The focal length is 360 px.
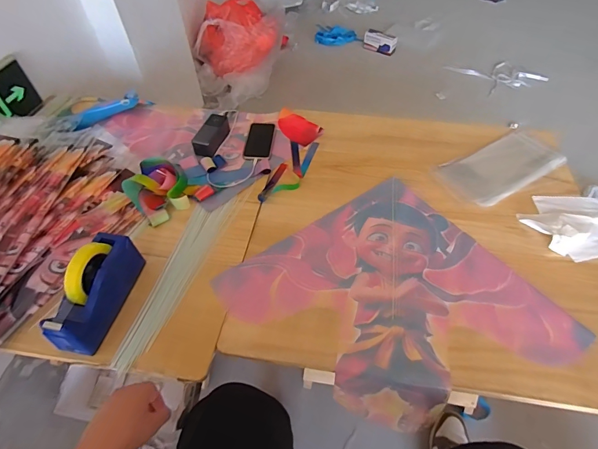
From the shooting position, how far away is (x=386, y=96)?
2023 mm

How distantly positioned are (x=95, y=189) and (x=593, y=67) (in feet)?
8.829

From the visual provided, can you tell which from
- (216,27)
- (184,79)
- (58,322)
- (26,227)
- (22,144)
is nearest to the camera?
(58,322)

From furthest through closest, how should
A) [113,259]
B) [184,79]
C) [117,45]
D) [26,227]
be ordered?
[184,79], [117,45], [26,227], [113,259]

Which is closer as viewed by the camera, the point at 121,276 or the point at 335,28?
the point at 121,276

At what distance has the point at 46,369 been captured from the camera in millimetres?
1128

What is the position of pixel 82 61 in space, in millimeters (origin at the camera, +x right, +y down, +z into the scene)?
(-742, -560, 1255)

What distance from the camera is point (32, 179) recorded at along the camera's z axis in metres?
0.826

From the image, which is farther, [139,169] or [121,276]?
[139,169]

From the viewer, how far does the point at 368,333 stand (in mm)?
675

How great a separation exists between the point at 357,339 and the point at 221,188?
48.5 centimetres

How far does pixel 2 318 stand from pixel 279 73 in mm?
1776

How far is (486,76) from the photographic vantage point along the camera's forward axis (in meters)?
2.057

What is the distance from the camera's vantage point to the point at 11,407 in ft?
3.455

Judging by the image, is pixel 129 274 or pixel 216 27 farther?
pixel 216 27

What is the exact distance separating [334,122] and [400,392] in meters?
0.717

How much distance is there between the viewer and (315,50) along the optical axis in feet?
7.495

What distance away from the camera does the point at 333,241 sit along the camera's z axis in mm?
802

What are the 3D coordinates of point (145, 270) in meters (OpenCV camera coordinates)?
(-0.318, 0.094, 0.765)

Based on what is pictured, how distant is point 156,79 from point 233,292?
111.4 centimetres

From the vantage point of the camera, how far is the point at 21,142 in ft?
2.717

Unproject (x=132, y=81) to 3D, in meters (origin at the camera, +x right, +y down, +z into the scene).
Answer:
(-0.612, -0.528, 1.347)

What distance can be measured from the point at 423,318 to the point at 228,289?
1.266 ft
